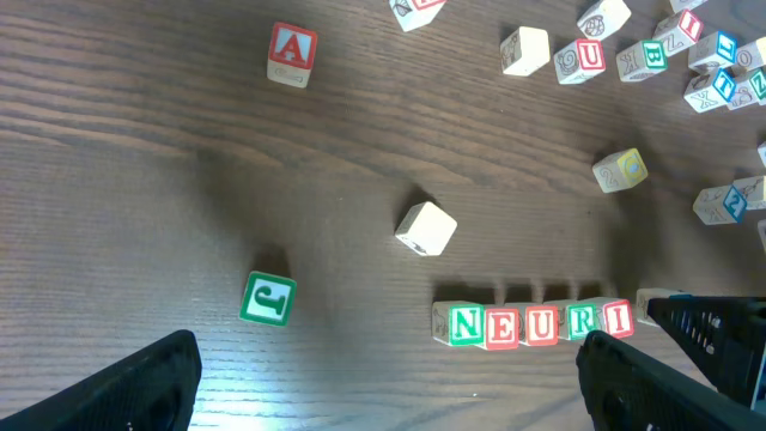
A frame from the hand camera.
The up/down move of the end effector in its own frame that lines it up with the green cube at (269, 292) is 8 cm down.
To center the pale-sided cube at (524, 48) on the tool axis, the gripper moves 12 cm to the right and 6 cm up.
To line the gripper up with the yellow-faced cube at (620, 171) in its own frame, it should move 22 cm to the right and 5 cm down.
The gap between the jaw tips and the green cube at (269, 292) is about 17 cm.
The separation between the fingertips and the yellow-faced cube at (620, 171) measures 35 cm.
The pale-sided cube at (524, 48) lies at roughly 33 cm from the camera.
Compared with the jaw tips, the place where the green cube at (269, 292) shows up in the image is higher.
